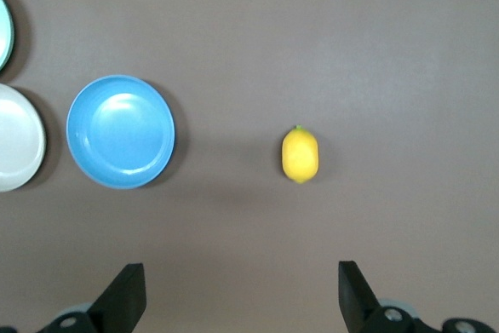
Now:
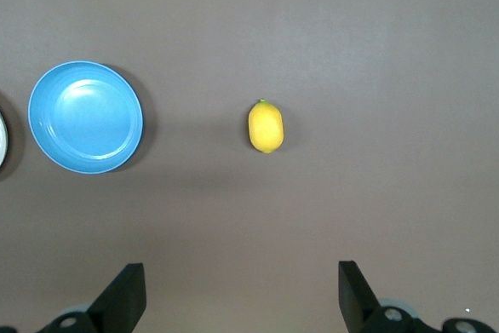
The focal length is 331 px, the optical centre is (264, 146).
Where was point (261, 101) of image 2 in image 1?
[297, 128]
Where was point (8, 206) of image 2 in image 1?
[38, 213]
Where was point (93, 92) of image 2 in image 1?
[129, 107]
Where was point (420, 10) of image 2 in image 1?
[476, 41]
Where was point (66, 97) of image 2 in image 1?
[104, 110]
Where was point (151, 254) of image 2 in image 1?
[170, 277]
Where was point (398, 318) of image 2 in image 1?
on the gripper
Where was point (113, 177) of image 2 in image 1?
[140, 193]
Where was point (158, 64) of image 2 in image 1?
[196, 83]
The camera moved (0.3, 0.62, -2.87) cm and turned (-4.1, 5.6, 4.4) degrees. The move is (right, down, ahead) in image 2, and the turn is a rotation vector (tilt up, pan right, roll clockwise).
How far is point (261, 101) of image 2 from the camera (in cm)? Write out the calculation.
In image 1: (297, 128)
Lens distortion: small
With the camera's turn undone = (297, 128) rotated by (4.1, -5.6, -4.4) degrees = (262, 103)
Parallax in y = 103 - 101 = 2 px, too small to triangulate
Depth ≈ 56.5 cm
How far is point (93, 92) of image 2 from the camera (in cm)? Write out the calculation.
In image 1: (129, 107)
Lens distortion: small
With the camera's turn undone = (129, 107) rotated by (4.1, -5.6, -4.4) degrees = (84, 93)
Parallax in x = 84 - 93 = -9 px, too small to triangulate
Depth ≈ 57.8 cm
